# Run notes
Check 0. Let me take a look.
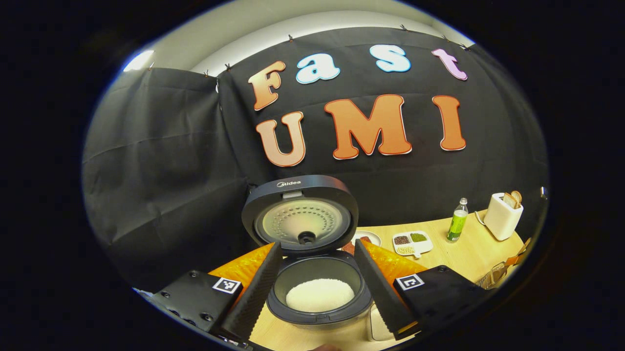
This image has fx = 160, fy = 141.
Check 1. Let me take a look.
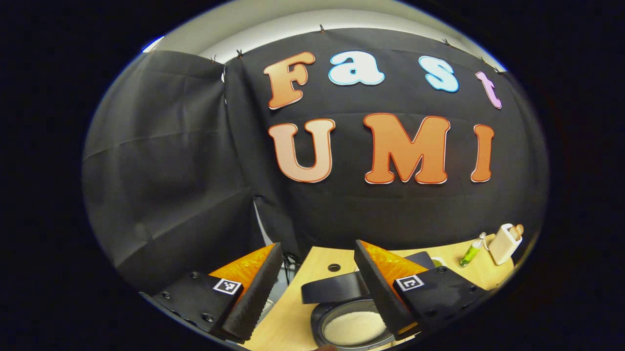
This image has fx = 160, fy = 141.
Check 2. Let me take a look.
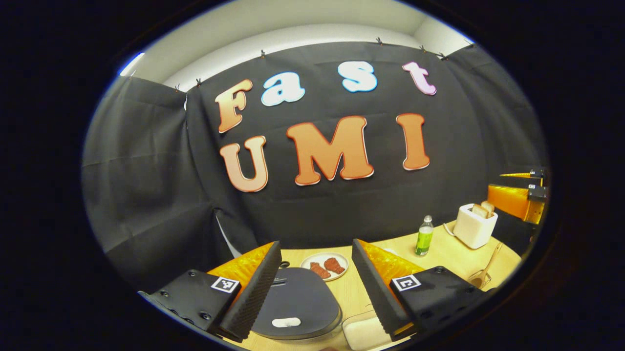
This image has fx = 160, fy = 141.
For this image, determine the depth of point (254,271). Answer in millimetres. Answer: It's about 85 mm away.
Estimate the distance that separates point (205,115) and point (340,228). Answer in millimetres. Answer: Just about 1178 mm.
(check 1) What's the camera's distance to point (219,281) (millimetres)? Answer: Roughly 60 mm.
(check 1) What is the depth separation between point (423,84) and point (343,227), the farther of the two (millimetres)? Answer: By about 295 mm.
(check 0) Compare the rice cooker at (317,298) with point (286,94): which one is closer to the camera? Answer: It's the rice cooker at (317,298).
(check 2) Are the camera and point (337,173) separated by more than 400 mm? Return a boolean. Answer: True
